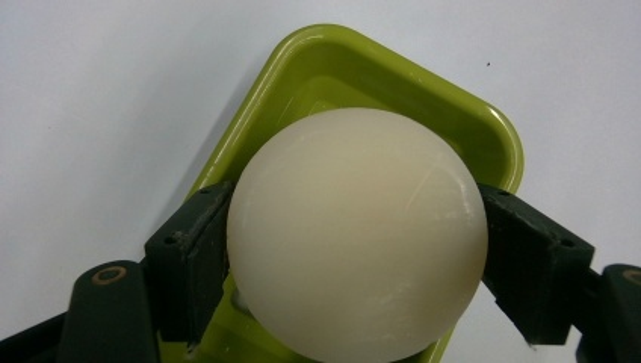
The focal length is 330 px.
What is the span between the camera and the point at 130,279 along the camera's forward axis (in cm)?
6.3

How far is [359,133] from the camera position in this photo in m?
0.08

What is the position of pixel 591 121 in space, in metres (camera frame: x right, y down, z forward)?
(0.126, -0.028, 0.151)

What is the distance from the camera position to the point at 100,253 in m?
0.13

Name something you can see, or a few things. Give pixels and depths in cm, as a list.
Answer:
- white ball (356, 235): 7.5 cm
- green tray (333, 56): 12.0 cm

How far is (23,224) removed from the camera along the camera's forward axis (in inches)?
5.15

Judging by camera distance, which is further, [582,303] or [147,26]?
[147,26]

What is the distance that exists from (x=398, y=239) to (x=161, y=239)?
51 mm

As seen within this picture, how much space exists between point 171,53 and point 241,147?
0.224ft

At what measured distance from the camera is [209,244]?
0.244 feet

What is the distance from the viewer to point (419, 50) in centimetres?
14.9

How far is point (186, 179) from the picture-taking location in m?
0.14

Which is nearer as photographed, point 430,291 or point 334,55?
point 430,291

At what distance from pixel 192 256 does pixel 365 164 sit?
0.04 metres

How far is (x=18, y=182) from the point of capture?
132 mm

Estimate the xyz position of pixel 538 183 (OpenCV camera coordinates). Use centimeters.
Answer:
(9.7, 0.1, 14.5)

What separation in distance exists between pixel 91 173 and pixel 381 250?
12.5 cm

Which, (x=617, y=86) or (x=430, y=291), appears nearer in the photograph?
(x=430, y=291)
